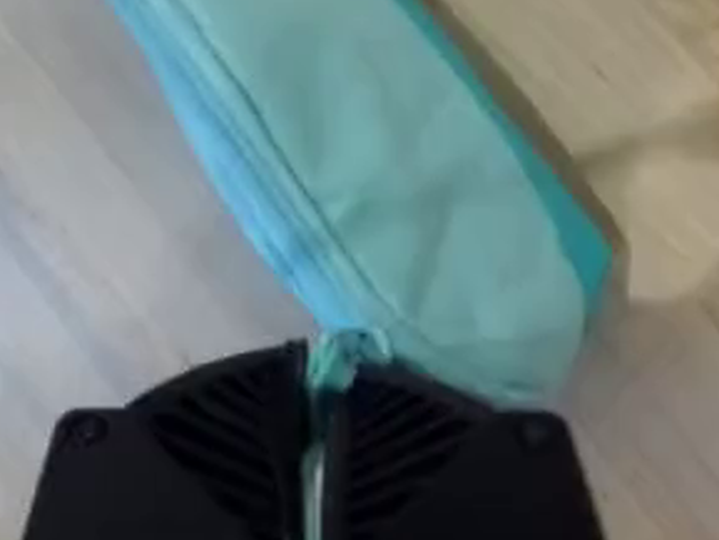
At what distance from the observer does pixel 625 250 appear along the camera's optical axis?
0.985 feet

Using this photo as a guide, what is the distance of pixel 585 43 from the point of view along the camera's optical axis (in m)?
0.294

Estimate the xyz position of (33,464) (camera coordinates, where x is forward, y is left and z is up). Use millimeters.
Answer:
(401, 147, -88)

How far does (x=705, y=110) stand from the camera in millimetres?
285

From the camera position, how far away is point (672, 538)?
1.018ft

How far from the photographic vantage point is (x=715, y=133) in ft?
0.938

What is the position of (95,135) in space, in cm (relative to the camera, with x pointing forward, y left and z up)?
(36.1, 10.6, 5.4)

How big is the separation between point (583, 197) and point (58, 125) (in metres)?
0.209

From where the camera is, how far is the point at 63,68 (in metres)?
0.361

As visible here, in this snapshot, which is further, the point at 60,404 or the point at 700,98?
the point at 60,404

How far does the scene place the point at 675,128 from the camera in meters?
0.289

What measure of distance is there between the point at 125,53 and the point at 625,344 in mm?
213

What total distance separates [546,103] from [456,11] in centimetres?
4.3

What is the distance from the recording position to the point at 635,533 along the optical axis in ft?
1.031

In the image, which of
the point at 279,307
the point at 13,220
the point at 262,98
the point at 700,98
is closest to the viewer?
the point at 262,98

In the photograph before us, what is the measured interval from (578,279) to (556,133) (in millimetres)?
59

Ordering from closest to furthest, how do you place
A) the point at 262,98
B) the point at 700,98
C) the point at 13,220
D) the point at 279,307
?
the point at 262,98
the point at 700,98
the point at 279,307
the point at 13,220

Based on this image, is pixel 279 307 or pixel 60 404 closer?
pixel 279 307

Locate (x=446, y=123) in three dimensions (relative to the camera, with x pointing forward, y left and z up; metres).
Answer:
(0.255, -0.024, 0.041)

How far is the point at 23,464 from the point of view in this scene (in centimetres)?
40.3

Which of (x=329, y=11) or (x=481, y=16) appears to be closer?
(x=329, y=11)

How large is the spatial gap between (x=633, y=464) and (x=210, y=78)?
0.190 m

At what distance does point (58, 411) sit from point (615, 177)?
251 mm
